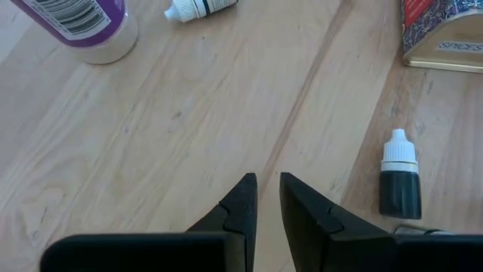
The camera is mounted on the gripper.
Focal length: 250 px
Swinging the camera right or left would put the purple-labelled jar farther from the centre of view. Which is it?
Answer:
Right.
Which of the white cap at [182, 11] or the small dark bottle at [400, 186] sits with a smaller gap to the image's upper border?
Answer:
The white cap.
Pushing the purple-labelled jar from its left side in the image, would it travel toward the middle or the edge of the photo?
Answer:
The middle.
Turn this photo 90° to the right: does the small dark bottle at [400, 186] end up above or below the white cap at [182, 11]?
Answer:
Below.
If I'm looking into the lens and want the small dark bottle at [400, 186] moved next to the white cap at [182, 11], do I move it to my right or left?
Answer:
Right.
Moving your eyes upward from the bottom of the picture, which do you hit first: the small dark bottle at [400, 186] or the purple-labelled jar?
Answer:
The small dark bottle.
